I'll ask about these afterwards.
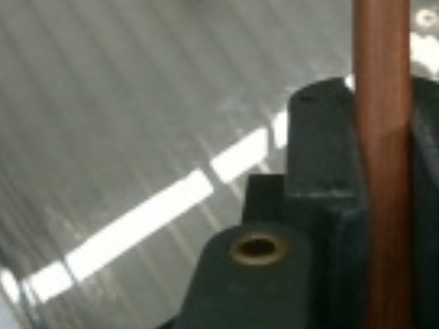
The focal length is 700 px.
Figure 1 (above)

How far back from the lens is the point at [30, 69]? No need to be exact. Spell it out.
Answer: eight inches
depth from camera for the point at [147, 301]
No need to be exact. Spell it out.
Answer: eight inches
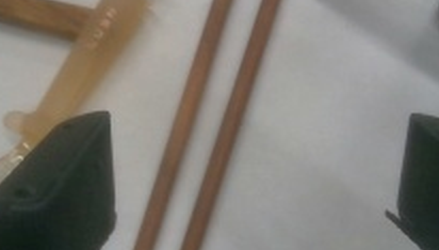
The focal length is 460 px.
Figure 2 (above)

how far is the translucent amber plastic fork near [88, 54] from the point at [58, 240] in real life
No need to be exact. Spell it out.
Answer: five inches
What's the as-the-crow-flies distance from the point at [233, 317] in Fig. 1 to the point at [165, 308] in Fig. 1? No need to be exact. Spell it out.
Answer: five inches
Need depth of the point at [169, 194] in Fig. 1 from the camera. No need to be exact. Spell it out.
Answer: eight inches
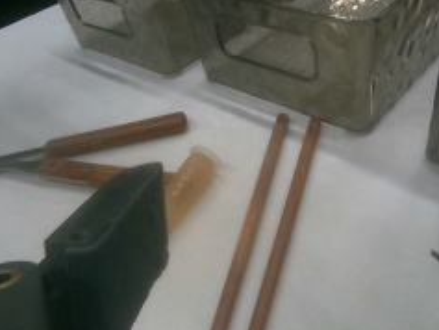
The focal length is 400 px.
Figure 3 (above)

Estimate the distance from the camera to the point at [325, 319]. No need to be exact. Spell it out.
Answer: seven inches
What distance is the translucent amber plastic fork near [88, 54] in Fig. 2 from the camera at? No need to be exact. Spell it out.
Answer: seven inches
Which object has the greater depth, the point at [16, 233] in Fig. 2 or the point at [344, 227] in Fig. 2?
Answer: the point at [344, 227] in Fig. 2
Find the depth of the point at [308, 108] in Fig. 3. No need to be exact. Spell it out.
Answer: ten inches
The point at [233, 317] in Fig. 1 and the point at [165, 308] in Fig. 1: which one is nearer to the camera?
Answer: the point at [233, 317] in Fig. 1
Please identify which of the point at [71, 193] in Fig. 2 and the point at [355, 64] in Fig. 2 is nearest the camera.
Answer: the point at [71, 193] in Fig. 2
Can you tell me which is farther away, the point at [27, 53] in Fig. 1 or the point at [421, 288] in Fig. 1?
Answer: the point at [27, 53] in Fig. 1
